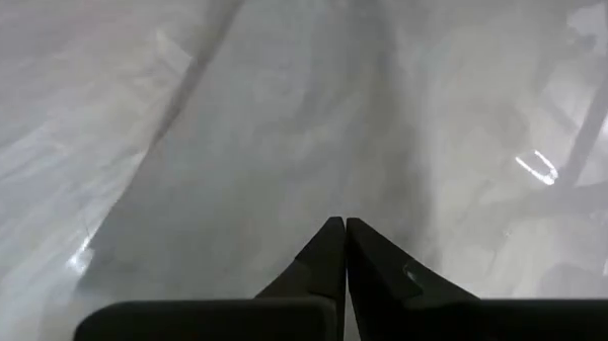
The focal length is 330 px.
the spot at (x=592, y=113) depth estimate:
9.2 inches
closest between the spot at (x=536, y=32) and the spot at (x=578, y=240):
The spot at (x=578, y=240)
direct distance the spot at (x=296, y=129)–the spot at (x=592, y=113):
9.2 inches
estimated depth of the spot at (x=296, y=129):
5.9 inches
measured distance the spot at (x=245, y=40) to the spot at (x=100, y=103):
2.6 inches
